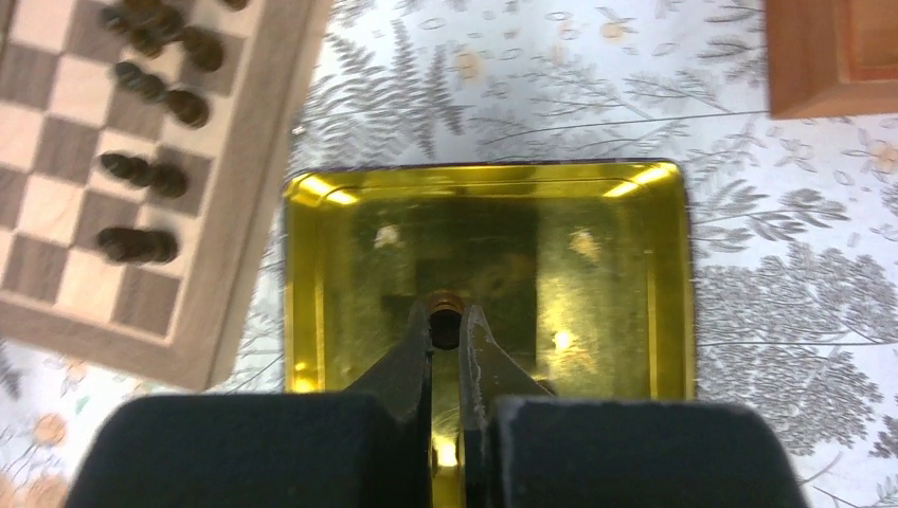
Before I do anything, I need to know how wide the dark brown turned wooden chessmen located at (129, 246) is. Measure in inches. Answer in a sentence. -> Side to side, the width of the dark brown turned wooden chessmen located at (129, 246) is about 0.6 in.
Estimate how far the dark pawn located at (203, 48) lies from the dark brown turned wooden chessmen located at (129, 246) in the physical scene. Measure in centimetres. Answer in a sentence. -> Measured point to point, the dark brown turned wooden chessmen located at (129, 246) and the dark pawn located at (203, 48) are 9.7 cm apart.
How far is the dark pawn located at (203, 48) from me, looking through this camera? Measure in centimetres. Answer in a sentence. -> The estimated depth of the dark pawn located at (203, 48) from the camera is 21.0 cm.
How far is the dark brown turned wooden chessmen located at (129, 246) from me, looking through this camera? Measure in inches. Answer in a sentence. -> From the viewpoint of this photo, the dark brown turned wooden chessmen located at (129, 246) is 7.6 in away.
